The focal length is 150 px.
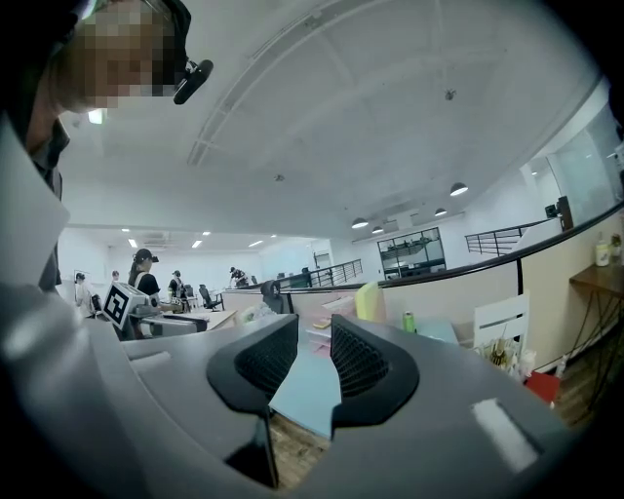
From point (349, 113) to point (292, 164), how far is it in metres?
1.658

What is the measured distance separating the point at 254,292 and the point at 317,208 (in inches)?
159.85

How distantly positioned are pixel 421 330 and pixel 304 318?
0.983 meters

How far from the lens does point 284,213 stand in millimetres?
4127

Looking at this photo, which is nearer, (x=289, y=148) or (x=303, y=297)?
(x=303, y=297)

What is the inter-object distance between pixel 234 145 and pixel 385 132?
3.135 m

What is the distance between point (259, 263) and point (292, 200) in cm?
430.4

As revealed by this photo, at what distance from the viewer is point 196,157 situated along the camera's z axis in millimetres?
2039

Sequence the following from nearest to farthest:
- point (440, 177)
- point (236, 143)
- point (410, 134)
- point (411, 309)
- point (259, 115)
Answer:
point (411, 309)
point (259, 115)
point (236, 143)
point (410, 134)
point (440, 177)

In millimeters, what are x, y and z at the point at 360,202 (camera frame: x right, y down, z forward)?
(1949, -1687, 5704)

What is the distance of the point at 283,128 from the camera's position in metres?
2.219

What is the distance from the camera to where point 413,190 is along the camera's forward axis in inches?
204.12

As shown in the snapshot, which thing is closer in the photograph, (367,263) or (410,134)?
(410,134)

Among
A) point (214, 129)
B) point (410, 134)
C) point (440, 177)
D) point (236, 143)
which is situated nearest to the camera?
point (214, 129)

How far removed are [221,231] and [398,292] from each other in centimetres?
335.8

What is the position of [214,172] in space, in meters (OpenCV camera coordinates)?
(-2.131, -1.551, 2.646)

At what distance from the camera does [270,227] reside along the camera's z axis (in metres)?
3.845

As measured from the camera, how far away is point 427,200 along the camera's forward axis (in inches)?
226.52

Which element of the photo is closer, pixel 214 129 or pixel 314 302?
pixel 314 302

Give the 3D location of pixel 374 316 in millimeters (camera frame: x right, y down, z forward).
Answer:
(306, 357, 644)

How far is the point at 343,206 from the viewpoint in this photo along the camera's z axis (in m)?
5.748

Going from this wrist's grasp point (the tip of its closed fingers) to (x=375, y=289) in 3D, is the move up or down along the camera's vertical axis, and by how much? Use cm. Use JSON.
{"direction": "down", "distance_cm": 19.2}

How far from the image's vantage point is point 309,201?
483.2 centimetres

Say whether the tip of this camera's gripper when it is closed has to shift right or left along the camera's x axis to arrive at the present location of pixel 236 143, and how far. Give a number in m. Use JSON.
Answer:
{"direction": "left", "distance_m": 1.421}

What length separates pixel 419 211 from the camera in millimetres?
5964

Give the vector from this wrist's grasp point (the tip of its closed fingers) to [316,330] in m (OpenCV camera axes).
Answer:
(0.026, 0.372, 0.544)

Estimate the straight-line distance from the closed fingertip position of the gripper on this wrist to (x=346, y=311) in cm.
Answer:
64.7
